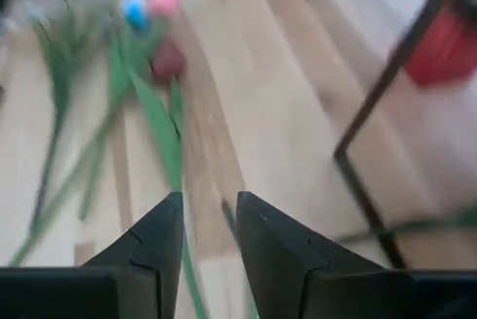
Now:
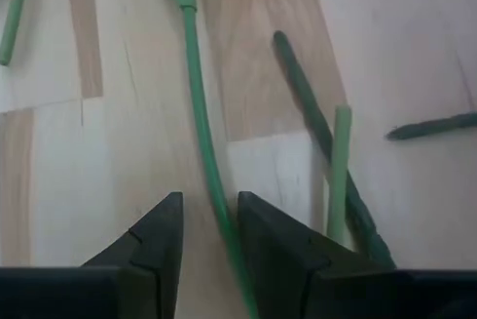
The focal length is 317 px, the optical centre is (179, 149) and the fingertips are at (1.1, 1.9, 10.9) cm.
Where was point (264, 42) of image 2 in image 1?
[217, 207]
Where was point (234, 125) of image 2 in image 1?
[202, 249]
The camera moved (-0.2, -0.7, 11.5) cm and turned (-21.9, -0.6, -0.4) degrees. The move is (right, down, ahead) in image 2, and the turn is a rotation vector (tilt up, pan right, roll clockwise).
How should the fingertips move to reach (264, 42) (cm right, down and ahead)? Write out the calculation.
Match in image 1: (217, 207)
Lens distortion: small
With the camera's turn undone = (217, 207) rotated by (21.9, 0.6, 0.4) degrees = (221, 85)
Disparity in x = 221 - 264 = -43 px
Pixels from centre = 221 - 179 = 42 px
Depth = (focal length · move right - pixels from centre · move ahead) / disparity = (317 · (-0.2) - 42 · 11.5) / (-43) = (-63.4 - 483) / (-43) = -546.4 / (-43) = 12.7 cm
Right of the camera = (x - centre x) · depth / focal length = (264 - 179) · 12.7 / 317 = 3.4 cm
Down from the camera = (y - centre y) · depth / focal length = (42 - 149) · 12.7 / 317 = -4.3 cm
From the fingertips = (right, down, depth) - fingertips = (3.4, -4.3, 12.7) - (1.1, 1.9, 10.9) = (2.3, -6.2, 1.8) cm
Would closing now pinch that exact spot? no
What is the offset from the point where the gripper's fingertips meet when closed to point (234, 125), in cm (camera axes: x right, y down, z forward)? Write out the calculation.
Match in image 1: (202, 249)
Lens distortion: small
With the camera's turn undone = (202, 249) rotated by (21.9, 0.6, 0.4) degrees = (204, 125)
Disparity in x = 204 - 234 = -30 px
Pixels from centre = 204 - 179 = 25 px
Depth = (focal length · move right - pixels from centre · move ahead) / disparity = (317 · (-0.2) - 25 · 11.5) / (-30) = (-63.4 - 287.5) / (-30) = -350.9 / (-30) = 11.7 cm
Right of the camera = (x - centre x) · depth / focal length = (234 - 179) · 11.7 / 317 = 2.0 cm
Down from the camera = (y - centre y) · depth / focal length = (125 - 149) · 11.7 / 317 = -0.9 cm
From the fingertips = (right, down, depth) - fingertips = (2.0, -0.9, 11.7) - (1.1, 1.9, 10.9) = (0.9, -2.8, 0.8) cm
Would closing now pinch that exact spot? no
